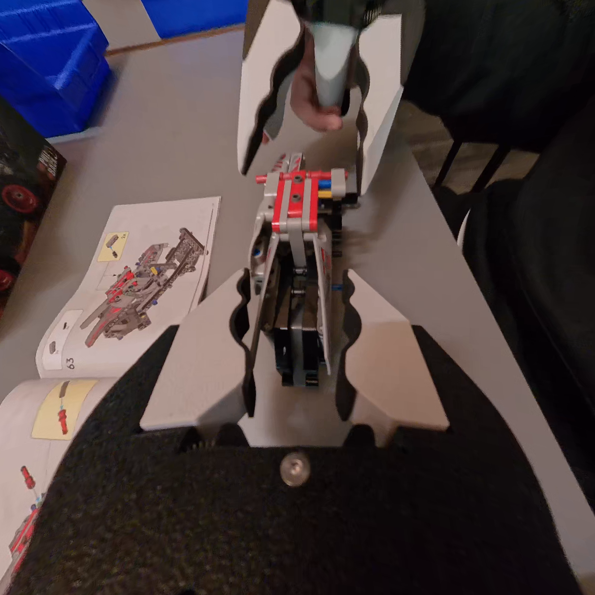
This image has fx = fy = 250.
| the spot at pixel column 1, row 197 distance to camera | 25.3 centimetres. |
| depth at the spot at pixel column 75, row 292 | 24.3 centimetres. |
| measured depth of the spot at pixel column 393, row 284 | 21.4 centimetres. |
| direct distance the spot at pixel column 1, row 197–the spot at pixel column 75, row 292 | 12.7 centimetres. |
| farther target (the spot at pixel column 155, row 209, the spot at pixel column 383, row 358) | The spot at pixel column 155, row 209. |
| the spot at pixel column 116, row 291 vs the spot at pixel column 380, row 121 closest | The spot at pixel column 380, row 121. |
